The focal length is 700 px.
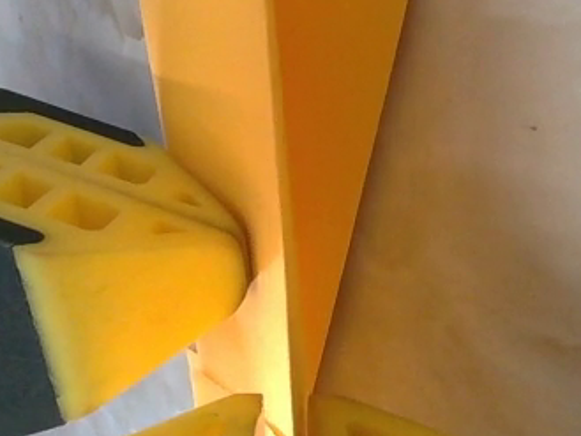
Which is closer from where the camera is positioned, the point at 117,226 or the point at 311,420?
the point at 311,420

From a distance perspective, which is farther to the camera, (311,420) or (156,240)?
(156,240)

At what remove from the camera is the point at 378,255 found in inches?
4.26

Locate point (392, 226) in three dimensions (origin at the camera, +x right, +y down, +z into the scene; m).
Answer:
(0.015, 0.001, 0.104)

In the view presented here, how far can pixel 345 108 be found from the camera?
0.335 ft

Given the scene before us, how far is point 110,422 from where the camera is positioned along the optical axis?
0.258m

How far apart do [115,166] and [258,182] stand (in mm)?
35

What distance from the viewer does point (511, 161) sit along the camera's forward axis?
0.273ft

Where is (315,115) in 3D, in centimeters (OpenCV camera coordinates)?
(0.4, -1.6, 10.8)

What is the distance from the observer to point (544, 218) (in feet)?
0.269

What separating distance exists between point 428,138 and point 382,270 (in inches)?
0.99

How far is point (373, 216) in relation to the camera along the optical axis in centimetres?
10.6

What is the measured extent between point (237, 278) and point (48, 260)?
3.5 centimetres

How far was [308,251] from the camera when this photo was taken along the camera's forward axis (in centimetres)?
12.0

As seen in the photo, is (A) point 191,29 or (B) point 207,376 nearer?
(A) point 191,29

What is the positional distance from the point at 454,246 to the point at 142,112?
9.1 centimetres

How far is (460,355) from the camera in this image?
0.330 ft
